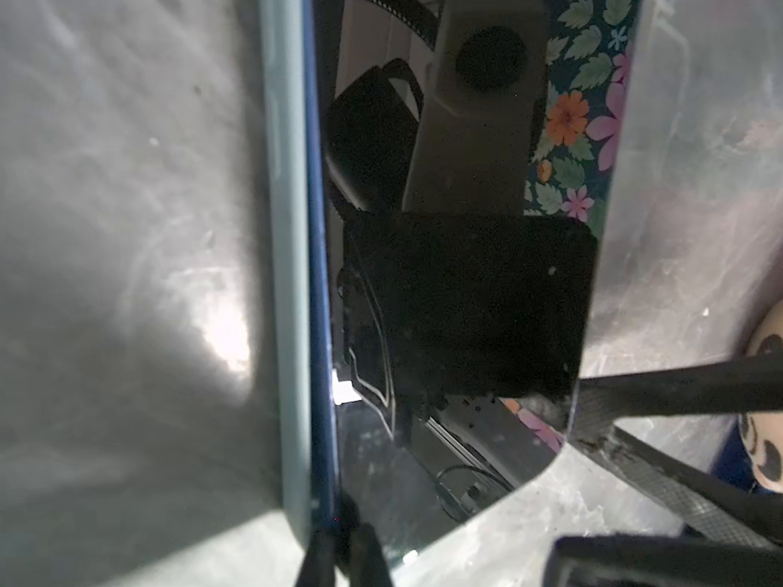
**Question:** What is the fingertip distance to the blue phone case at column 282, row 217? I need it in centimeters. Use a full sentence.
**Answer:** The blue phone case at column 282, row 217 sits 6.3 cm from the gripper's fingertips.

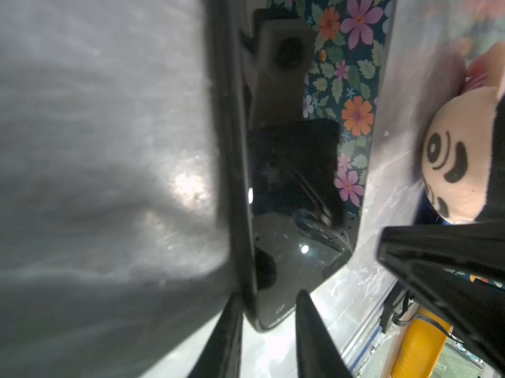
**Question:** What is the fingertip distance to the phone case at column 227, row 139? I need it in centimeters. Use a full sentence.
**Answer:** The phone case at column 227, row 139 sits 6.5 cm from the gripper's fingertips.

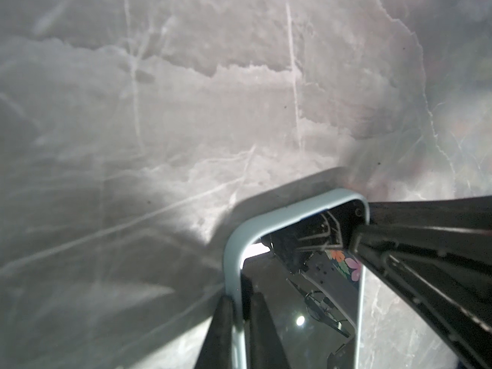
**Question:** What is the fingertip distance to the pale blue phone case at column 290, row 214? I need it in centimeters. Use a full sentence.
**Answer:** The pale blue phone case at column 290, row 214 sits 3.9 cm from the gripper's fingertips.

